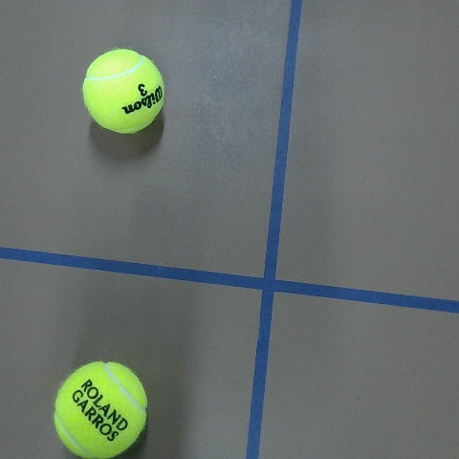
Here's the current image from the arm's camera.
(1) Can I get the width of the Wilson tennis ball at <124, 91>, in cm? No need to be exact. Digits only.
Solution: 7
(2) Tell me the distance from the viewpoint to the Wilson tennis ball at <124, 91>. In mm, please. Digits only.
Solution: 352
